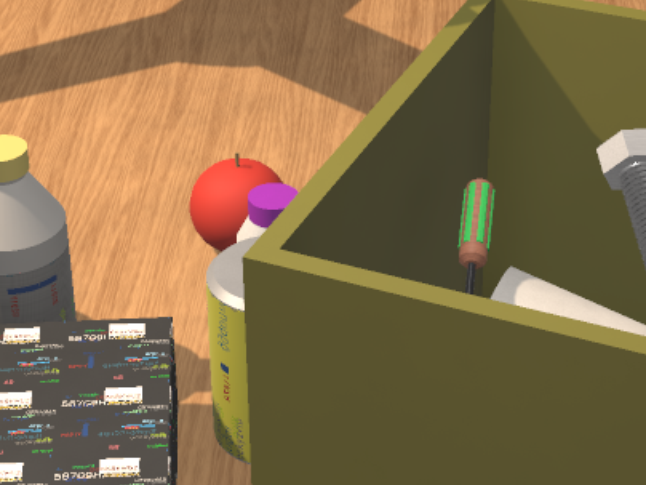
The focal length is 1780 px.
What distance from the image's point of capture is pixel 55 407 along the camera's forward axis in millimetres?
925

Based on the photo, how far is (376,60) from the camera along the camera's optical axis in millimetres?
1389

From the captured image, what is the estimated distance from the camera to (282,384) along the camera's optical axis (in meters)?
0.782

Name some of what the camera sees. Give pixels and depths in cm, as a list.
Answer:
- bottle (11, 242): 96.8 cm
- screwdriver (475, 228): 90.5 cm

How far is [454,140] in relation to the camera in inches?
37.75

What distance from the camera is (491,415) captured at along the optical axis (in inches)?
29.17

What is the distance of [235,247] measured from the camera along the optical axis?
963 millimetres

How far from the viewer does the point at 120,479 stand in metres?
0.877

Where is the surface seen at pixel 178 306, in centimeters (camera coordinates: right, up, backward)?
(-9.0, -4.0, -110.9)

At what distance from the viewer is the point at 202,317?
3.604 feet
